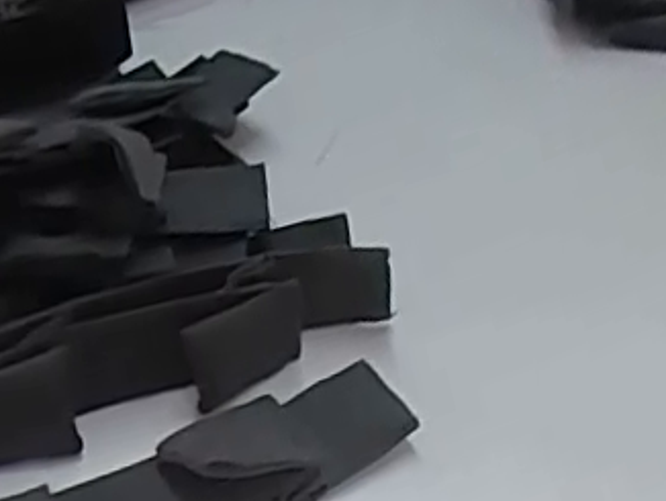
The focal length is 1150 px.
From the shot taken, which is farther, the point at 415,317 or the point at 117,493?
the point at 415,317

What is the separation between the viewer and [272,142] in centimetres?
60.9

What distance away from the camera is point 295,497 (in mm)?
426

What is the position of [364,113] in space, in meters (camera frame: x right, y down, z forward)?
(0.017, -0.074, 0.622)

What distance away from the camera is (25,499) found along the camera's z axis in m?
0.409

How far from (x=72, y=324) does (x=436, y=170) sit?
0.210 m

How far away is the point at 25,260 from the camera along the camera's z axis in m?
0.474

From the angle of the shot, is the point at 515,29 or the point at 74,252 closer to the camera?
the point at 74,252

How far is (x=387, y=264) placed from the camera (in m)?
0.492

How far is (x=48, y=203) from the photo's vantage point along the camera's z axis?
0.480 m

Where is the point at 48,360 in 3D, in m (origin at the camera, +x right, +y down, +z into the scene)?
(-0.109, 0.042, 0.438)

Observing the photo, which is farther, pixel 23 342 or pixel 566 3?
pixel 566 3

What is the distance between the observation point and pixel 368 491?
44.1 centimetres

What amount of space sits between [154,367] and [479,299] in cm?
15.4

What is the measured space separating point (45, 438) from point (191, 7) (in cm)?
32.6

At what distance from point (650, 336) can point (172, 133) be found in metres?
0.238

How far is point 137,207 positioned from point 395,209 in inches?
5.14

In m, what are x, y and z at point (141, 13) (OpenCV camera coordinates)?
(-0.111, -0.138, 0.677)

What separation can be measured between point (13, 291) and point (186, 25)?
0.854ft

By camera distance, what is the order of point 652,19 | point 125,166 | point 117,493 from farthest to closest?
1. point 652,19
2. point 125,166
3. point 117,493

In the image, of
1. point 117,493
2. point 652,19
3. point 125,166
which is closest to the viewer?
point 117,493

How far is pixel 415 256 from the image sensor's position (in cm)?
53.2

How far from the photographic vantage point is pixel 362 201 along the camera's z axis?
0.559m
